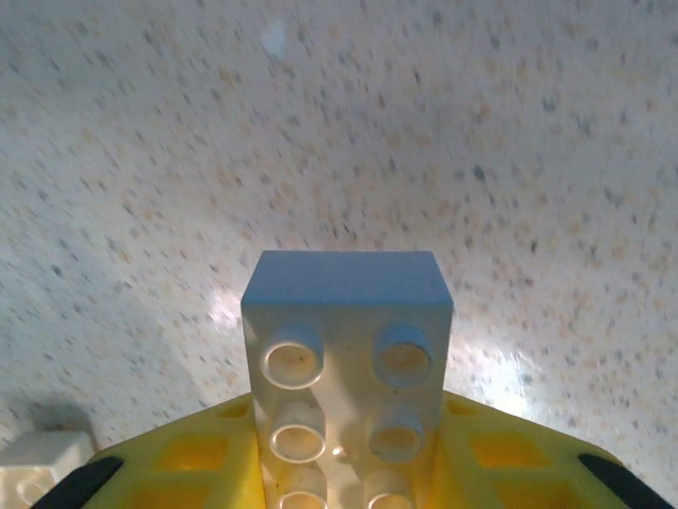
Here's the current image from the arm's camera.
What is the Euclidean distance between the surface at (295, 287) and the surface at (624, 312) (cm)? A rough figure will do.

They're about 12 cm apart.

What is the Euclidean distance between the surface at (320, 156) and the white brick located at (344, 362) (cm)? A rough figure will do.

They're about 8 cm apart.

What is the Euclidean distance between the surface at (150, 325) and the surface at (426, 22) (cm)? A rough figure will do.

They're about 14 cm apart.

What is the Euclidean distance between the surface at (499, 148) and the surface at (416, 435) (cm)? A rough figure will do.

They're about 9 cm apart.

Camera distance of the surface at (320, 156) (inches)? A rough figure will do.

That's 5 in.

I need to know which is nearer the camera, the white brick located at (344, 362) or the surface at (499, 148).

The white brick located at (344, 362) is in front.

